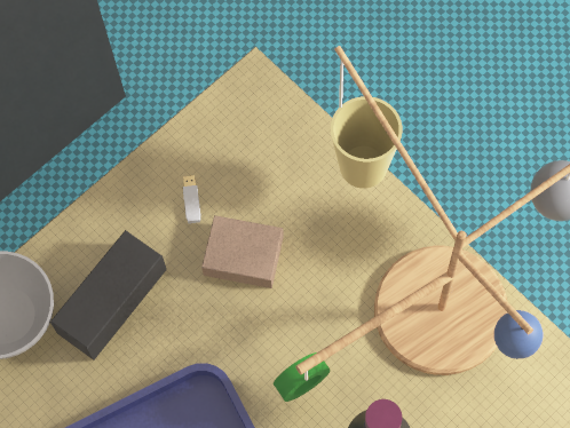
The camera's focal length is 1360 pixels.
Guess how far the ball located at (517, 337) is from the lens.
1.17 meters
Next: point (69, 187) or the block located at (109, 294), which is closer to the camera?
The block located at (109, 294)
In this image, is point (496, 254) over 1.1 meters away from the camera? Write 1 for yes and 0 for no.
1
Let me know whether point (458, 361) is farther from the camera than 0.68 meters. Write 1 for yes and 0 for no.
1
